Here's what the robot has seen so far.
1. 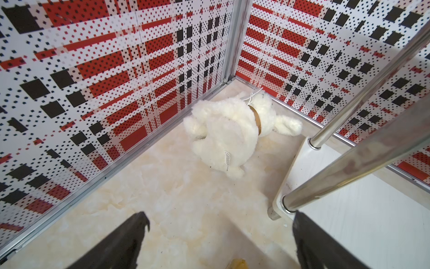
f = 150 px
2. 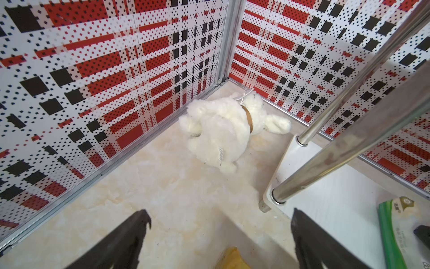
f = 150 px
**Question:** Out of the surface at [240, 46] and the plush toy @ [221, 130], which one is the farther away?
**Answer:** The surface at [240, 46]

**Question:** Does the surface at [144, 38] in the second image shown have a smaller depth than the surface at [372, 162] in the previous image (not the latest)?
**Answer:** No

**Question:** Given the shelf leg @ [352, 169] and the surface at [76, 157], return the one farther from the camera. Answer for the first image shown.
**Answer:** The surface at [76, 157]

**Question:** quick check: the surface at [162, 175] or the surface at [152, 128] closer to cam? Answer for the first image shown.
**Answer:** The surface at [162, 175]

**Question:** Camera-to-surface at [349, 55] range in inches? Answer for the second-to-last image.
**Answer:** 15.4 inches

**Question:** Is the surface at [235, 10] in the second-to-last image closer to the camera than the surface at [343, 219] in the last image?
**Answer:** No

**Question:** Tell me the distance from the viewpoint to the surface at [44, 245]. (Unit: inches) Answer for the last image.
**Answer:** 9.2 inches

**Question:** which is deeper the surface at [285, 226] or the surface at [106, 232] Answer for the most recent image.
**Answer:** The surface at [285, 226]

